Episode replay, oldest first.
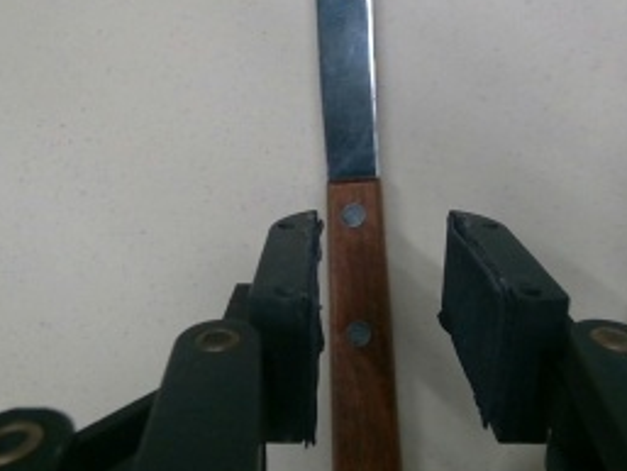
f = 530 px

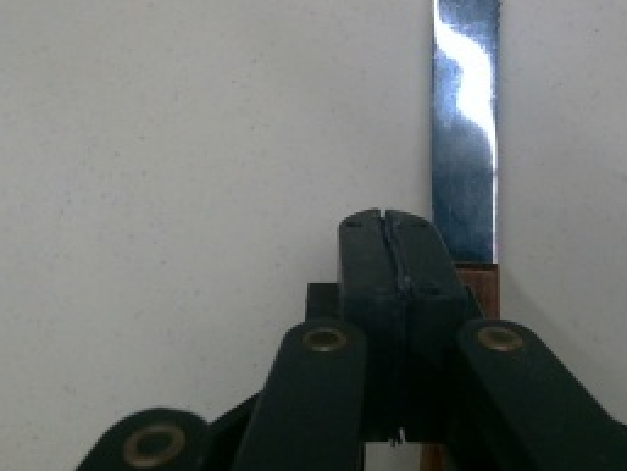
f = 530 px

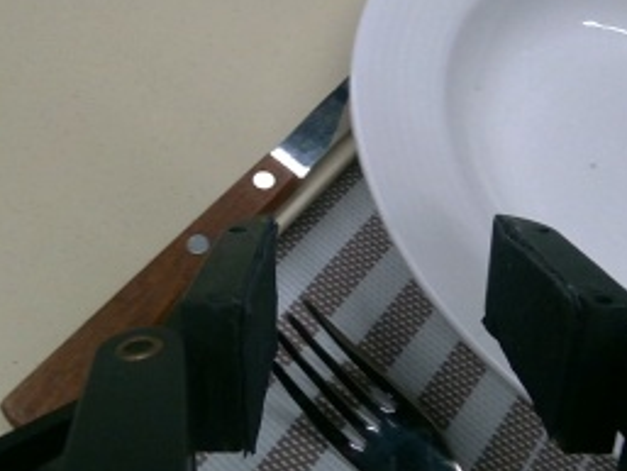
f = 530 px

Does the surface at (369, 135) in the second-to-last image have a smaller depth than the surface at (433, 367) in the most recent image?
Yep
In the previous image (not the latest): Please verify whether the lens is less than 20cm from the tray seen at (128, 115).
Yep
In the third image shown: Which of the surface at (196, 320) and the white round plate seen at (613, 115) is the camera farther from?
The white round plate seen at (613, 115)
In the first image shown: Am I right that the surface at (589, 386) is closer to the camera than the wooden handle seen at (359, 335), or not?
Yep
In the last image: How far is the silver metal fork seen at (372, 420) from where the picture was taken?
14.6cm
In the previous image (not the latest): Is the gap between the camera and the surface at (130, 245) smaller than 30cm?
Yep
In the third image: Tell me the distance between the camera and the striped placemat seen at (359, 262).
16.4cm
